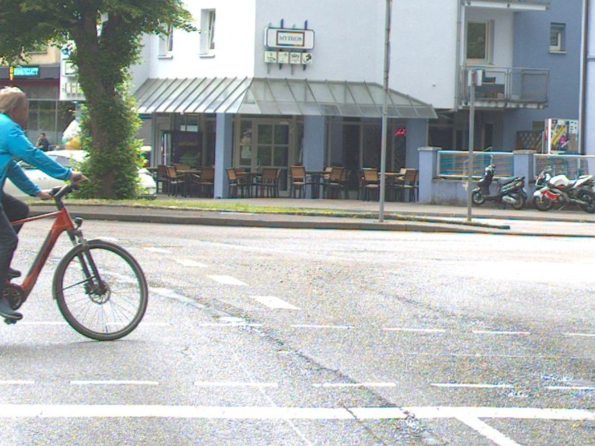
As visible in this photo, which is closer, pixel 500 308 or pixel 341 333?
pixel 341 333

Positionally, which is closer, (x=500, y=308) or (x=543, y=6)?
(x=500, y=308)

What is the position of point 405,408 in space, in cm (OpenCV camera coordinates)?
(60, 102, 1273)

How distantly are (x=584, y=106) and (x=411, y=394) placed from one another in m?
56.0

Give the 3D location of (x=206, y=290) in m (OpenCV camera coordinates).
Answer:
(-0.86, 0.64, 21.88)

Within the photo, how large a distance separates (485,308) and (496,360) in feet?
16.5

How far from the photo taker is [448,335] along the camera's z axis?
17.6 meters

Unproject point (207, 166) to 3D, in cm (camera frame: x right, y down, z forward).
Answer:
(-263, -166, 6780)

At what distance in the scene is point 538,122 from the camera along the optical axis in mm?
67961

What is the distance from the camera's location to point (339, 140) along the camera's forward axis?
212 ft

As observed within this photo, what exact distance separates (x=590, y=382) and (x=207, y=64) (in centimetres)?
5348

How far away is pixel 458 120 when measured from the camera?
239 ft

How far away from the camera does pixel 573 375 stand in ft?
48.5

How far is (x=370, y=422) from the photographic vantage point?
12.0 m

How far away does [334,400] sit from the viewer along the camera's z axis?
13.3 metres

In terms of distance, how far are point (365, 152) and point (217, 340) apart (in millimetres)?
56592

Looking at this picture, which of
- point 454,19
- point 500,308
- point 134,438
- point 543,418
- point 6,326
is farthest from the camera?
point 454,19

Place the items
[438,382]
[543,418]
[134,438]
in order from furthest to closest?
[438,382], [543,418], [134,438]

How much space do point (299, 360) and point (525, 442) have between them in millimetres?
3982

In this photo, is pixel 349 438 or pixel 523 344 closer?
pixel 349 438

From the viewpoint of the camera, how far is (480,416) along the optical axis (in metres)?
12.4

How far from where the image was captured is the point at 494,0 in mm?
65481

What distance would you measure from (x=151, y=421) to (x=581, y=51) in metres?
57.7
